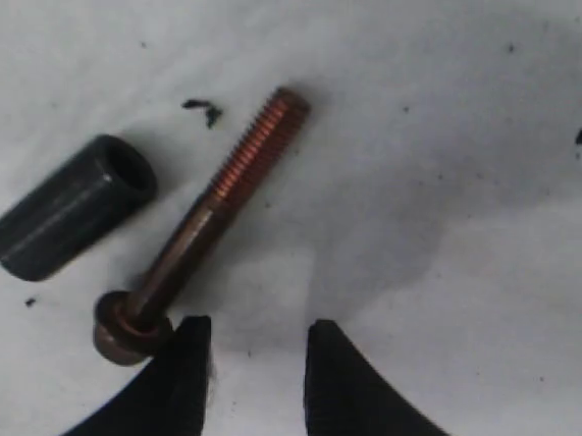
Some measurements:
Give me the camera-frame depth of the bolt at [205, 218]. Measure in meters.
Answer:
0.110
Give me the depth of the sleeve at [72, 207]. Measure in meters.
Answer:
0.103
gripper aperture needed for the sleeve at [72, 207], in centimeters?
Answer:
1.6
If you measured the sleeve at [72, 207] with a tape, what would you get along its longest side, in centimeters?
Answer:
3.8
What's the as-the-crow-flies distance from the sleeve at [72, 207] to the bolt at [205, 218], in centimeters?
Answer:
2.8
